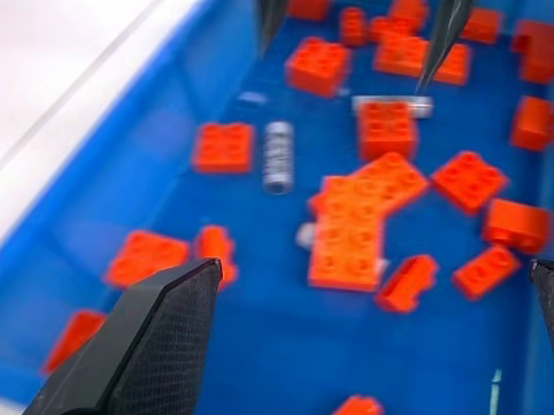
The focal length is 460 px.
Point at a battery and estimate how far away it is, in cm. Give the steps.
Pixel: (279, 131)
Edges: (263, 157), (292, 157)
Size in pixels = 292 - 263 = 29 px
True size: about 1.6 cm
Depth = focal length * true size / size in pixels = 460 * 1.6 / 29 = 25.4 cm
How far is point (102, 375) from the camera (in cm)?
5.9
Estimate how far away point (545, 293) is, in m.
0.098
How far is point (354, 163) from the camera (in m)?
0.269
